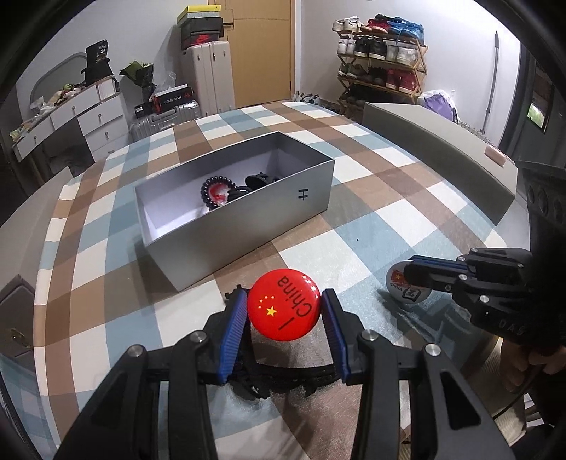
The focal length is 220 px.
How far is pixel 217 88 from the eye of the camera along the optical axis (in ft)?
4.060

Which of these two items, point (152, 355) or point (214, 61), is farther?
point (214, 61)

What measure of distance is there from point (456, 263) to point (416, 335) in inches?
2.67

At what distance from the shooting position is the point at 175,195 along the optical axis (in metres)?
0.214

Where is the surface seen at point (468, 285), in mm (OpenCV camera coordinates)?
(123, 29, 104)

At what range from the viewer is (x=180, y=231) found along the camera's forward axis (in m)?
0.139

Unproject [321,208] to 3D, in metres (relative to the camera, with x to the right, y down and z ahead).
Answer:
(0.041, -0.036, 0.235)

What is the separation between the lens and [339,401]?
4.68 inches

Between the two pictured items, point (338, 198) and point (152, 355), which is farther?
point (338, 198)

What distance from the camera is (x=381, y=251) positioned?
0.672 feet

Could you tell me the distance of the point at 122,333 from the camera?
0.144 metres

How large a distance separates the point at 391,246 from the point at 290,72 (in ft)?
8.303

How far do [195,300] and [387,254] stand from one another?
0.187 metres

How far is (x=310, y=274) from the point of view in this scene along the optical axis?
7.45 inches

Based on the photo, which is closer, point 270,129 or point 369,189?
point 369,189

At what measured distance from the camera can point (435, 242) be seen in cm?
21.1

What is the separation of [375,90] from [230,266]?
1.729 metres

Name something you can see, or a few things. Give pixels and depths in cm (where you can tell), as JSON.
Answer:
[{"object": "grey box", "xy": [247, 226], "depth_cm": 18.0}, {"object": "red badge", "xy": [283, 305], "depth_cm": 11.6}, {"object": "worktop", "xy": [353, 184], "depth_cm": 27.8}, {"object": "bead bracelet", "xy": [217, 189]}, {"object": "white badge", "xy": [406, 287], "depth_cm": 15.2}]
